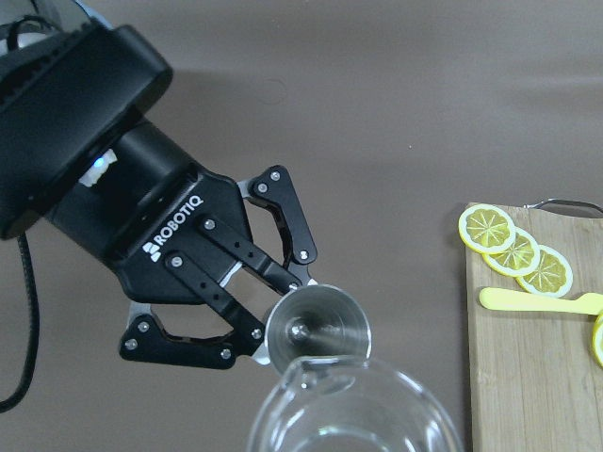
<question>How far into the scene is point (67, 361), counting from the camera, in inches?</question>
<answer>16.8</answer>
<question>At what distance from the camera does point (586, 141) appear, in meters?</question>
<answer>0.543</answer>
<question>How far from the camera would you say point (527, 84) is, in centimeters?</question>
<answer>58.0</answer>
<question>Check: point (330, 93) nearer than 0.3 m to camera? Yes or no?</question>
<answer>no</answer>
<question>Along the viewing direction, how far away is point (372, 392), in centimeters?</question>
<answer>19.0</answer>
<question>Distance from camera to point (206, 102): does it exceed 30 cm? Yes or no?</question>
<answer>yes</answer>
